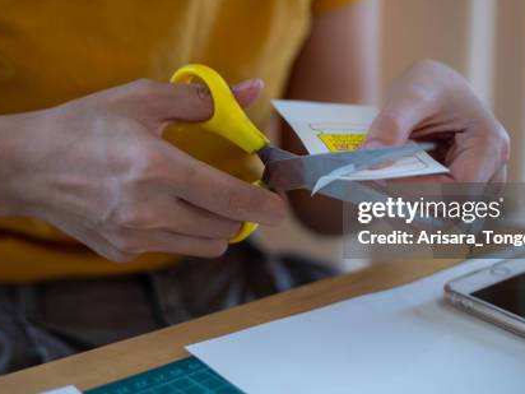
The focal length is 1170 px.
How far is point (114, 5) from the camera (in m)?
0.808
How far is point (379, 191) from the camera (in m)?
0.652
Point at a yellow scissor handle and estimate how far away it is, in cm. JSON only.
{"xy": [226, 121], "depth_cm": 66.5}
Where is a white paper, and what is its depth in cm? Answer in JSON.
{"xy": [347, 138], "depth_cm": 68.4}
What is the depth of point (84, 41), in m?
0.802
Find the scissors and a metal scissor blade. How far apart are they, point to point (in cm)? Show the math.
Scissors: at (287, 161), depth ≈ 65.3 cm
Metal scissor blade: at (328, 165), depth ≈ 63.5 cm
Gap across the image ≈ 2.2 cm
Depth gap = 65.3 − 63.5 = 1.8 cm
Total distance = √(gap across the image² + depth gap²) = √(2.2² + 1.8²) = 2.8 cm
